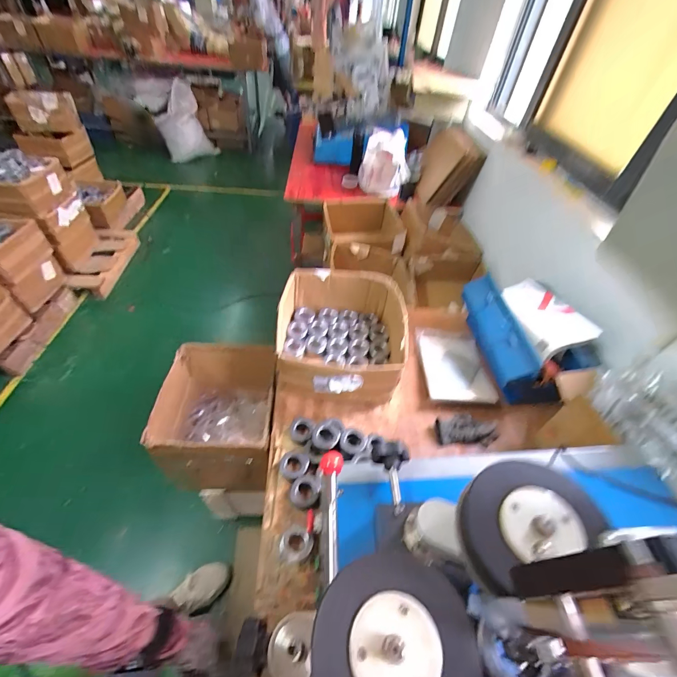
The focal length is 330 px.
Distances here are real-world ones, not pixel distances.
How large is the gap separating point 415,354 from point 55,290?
188.3 centimetres

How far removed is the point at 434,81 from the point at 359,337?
1764mm

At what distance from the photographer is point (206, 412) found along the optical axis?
1042 mm

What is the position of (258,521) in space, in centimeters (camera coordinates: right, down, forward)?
(-29.9, 68.1, 122.8)

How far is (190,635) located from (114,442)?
1147 mm

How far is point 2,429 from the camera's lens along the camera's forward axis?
135.2 cm

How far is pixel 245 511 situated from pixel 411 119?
6.467 feet

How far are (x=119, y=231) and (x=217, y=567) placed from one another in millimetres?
2064

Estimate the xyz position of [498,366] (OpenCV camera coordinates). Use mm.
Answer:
(420, 73, 866)

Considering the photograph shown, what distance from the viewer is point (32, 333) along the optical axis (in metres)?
1.583

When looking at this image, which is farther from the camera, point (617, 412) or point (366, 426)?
point (366, 426)

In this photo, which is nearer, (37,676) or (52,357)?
(37,676)

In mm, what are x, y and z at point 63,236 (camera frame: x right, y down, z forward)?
(-1489, -551, 1783)

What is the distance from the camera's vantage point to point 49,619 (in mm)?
317

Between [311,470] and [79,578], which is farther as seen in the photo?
[311,470]

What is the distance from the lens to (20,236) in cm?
157.9

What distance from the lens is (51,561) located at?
322mm

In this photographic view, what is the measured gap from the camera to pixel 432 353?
1015 millimetres

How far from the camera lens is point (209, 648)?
1.613ft

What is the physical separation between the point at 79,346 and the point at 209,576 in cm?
129.4

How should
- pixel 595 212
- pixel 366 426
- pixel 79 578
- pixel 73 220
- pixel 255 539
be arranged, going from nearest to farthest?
pixel 79 578 → pixel 366 426 → pixel 595 212 → pixel 255 539 → pixel 73 220

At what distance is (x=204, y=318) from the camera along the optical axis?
2043 mm

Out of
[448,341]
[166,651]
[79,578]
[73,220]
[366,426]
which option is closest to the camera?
[79,578]
